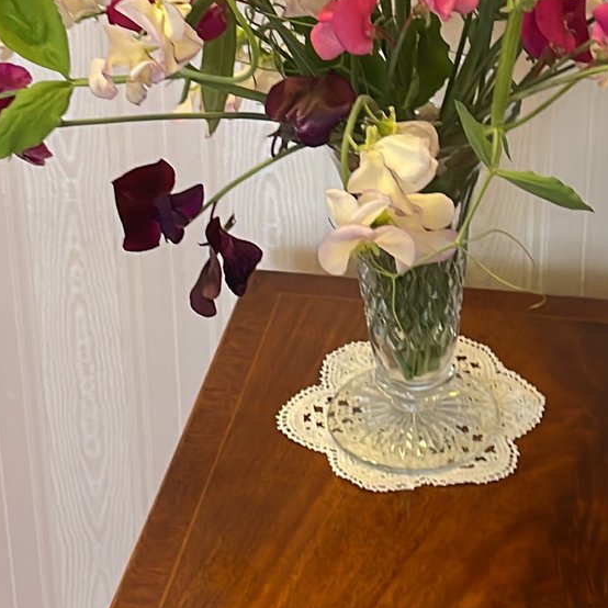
Estimate how far from the lens the glass vase at (413, 372) is. (Unit: m) Return JSON.

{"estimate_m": 1.06}

Tell me by how much point (1, 336) is farther from the camera than the lace doily at (473, 466). (Unit: m) Return JSON.

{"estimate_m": 0.28}

Is distance camera to the vase foot at (413, 424) smaller than 1.4 metres? Return JSON.

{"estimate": true}

For point (30, 123) and point (432, 413), whose distance to the camera is larger? Return JSON.

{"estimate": "point (432, 413)"}

Give me the range from the camera to point (305, 290). (Unit: m) Return JSON.

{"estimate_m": 1.23}

